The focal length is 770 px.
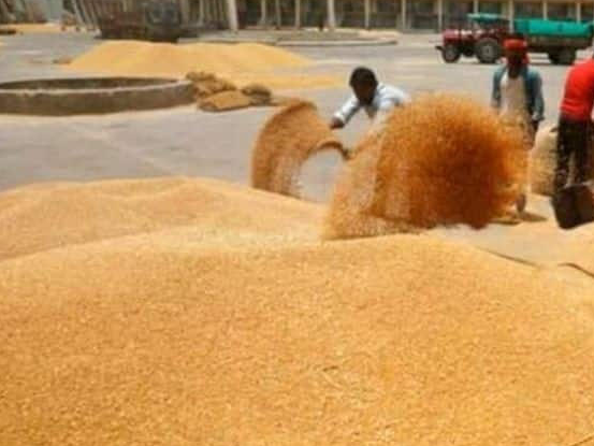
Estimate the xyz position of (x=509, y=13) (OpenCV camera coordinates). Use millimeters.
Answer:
(17206, -16961, 61010)

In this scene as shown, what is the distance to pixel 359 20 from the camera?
6202cm

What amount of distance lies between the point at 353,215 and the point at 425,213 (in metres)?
0.35

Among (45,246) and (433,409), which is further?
(45,246)

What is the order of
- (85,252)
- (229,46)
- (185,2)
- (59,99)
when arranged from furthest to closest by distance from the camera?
1. (185,2)
2. (229,46)
3. (59,99)
4. (85,252)

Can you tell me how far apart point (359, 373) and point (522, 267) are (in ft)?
3.58

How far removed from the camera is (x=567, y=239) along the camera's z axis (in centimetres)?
511

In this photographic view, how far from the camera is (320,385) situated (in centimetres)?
234

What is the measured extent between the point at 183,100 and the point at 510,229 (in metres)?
8.35

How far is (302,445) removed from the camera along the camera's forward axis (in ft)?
7.14

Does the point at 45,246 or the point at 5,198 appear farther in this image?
the point at 5,198

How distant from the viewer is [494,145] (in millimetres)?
3680

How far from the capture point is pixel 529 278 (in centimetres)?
291

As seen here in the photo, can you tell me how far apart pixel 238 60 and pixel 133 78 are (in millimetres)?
6836

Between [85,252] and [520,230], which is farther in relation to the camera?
[520,230]

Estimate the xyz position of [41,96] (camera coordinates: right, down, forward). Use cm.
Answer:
(-373, -186, 1144)

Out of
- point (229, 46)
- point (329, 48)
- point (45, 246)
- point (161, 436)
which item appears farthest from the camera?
point (329, 48)

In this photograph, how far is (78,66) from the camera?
20804 millimetres

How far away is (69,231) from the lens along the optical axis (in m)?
4.18

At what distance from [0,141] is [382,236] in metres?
7.36

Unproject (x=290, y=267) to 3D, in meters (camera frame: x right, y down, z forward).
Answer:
(-0.02, 0.16, 2.84)

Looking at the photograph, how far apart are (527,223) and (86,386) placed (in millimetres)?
3927

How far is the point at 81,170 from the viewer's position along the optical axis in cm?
755
